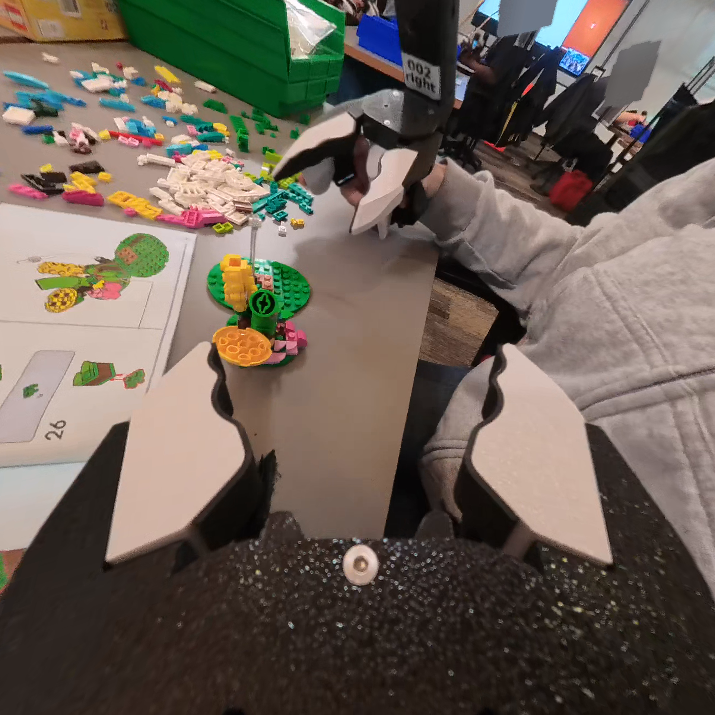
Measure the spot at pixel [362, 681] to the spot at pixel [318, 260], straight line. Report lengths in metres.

They're about 0.293m apart.

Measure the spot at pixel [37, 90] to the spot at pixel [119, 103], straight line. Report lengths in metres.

They're about 0.074m apart.

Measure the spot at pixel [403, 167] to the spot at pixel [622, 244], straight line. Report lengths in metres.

They're about 0.210m apart.

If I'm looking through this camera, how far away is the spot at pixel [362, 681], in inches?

Its depth is about 1.5in.

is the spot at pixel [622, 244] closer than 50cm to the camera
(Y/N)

Y.

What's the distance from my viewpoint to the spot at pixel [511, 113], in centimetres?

I'd estimate 249.7cm.

